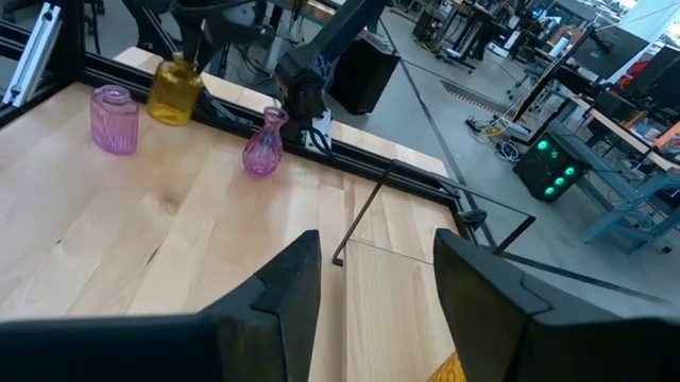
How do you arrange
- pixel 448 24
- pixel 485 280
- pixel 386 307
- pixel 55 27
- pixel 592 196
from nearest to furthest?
pixel 485 280, pixel 386 307, pixel 55 27, pixel 592 196, pixel 448 24

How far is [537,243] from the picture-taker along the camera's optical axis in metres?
2.66

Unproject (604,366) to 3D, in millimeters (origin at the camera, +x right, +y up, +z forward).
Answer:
(35, -23, 45)

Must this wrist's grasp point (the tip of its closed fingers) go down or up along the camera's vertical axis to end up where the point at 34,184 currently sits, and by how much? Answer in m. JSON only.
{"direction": "up", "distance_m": 0.026}

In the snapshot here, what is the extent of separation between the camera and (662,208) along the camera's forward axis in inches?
120.25

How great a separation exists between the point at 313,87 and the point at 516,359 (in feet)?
1.81

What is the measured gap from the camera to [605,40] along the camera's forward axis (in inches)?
126.29

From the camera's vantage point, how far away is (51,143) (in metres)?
0.44

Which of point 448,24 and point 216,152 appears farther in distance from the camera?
point 448,24

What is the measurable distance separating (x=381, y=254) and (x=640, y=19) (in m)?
4.28

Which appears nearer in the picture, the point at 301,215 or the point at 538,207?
the point at 301,215

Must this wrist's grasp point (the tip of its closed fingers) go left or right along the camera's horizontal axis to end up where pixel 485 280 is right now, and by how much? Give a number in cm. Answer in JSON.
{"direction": "right", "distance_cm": 2.0}

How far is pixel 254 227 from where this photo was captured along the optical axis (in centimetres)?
47.4

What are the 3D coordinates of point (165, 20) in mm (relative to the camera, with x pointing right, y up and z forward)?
(-259, 251, 502)

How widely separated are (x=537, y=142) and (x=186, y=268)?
3839 mm

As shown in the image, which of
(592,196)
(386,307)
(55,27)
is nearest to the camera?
(386,307)

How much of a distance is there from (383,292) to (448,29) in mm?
6110

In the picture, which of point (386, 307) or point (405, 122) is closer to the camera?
point (386, 307)

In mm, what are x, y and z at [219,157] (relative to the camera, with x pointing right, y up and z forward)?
(-197, 54, 556)

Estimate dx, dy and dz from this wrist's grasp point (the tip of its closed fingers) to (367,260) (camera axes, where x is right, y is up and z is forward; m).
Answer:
(0.023, -0.071, 0.337)

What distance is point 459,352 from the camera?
86mm

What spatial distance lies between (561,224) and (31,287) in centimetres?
362.2

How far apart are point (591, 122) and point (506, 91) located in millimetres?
1716

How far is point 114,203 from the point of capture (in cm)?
41.3

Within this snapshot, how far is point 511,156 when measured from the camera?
3.89 metres

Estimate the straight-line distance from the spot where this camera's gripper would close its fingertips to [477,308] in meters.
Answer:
0.04

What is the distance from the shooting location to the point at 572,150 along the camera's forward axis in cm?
320.9
